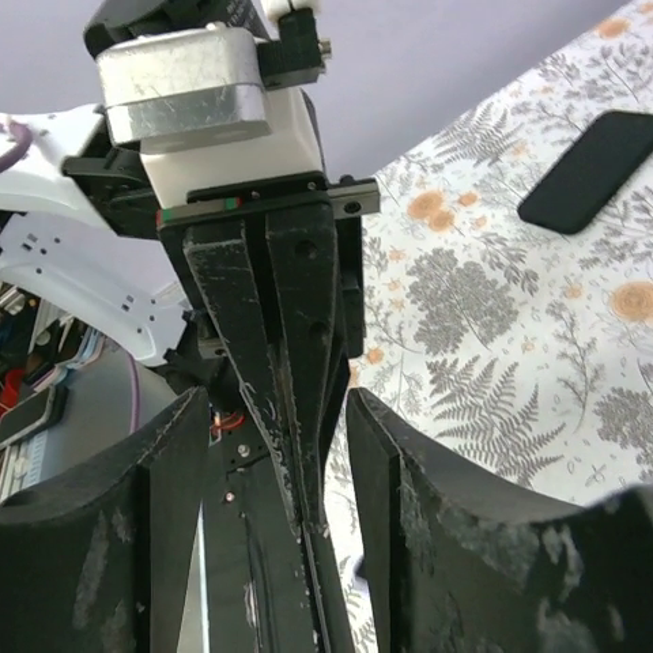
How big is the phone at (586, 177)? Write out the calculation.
Real size ≈ 15.1 cm
Endpoints: (543, 226), (642, 114)
Size in pixels = √((642 - 543)² + (226 - 114)²) = 149 px
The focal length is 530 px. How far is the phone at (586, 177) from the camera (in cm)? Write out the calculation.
Depth = focal length × real size / size in pixels = 530 × 15.1 / 149 = 53.7 cm
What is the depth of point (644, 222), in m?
0.48
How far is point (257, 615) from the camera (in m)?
0.51
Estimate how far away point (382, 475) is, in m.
0.10
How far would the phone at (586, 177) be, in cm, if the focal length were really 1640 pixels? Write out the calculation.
Depth = focal length × real size / size in pixels = 1640 × 15.1 / 149 = 166.2 cm
